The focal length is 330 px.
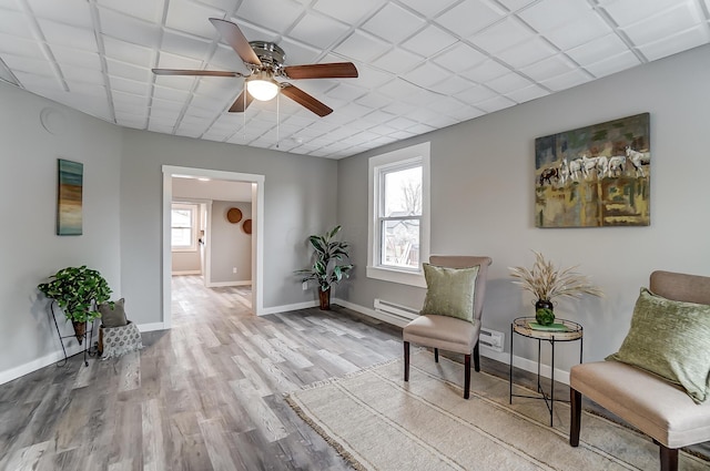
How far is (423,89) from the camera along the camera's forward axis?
2.82 m

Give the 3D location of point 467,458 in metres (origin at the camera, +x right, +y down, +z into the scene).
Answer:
(0.63, 1.25, 1.87)

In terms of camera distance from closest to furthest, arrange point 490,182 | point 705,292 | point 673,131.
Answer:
point 705,292 → point 673,131 → point 490,182

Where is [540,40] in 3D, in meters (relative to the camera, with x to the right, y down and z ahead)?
(1.17, -1.23, 2.09)

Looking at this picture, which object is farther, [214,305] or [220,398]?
[214,305]

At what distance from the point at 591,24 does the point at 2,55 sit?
382 cm

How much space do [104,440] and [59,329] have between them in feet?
5.96

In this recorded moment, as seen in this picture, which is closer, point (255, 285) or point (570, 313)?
point (570, 313)

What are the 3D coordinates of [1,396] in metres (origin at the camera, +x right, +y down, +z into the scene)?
(-2.68, 1.22, 2.52)

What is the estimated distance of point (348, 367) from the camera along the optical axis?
312 centimetres

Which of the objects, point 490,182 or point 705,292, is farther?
point 490,182

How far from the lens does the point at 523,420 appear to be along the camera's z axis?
2.23 m

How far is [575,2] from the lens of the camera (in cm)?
175

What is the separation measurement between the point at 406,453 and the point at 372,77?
2.60m

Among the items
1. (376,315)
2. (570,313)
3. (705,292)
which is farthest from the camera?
(376,315)

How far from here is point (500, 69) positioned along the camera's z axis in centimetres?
246

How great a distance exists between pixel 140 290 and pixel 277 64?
3.39 metres

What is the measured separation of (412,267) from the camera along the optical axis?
173 inches

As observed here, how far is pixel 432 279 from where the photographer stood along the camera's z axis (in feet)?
10.2

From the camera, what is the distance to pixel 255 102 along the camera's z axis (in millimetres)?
3133

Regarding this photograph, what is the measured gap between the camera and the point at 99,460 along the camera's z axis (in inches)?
72.2

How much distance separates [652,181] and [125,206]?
5163 millimetres

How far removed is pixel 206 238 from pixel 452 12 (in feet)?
23.8
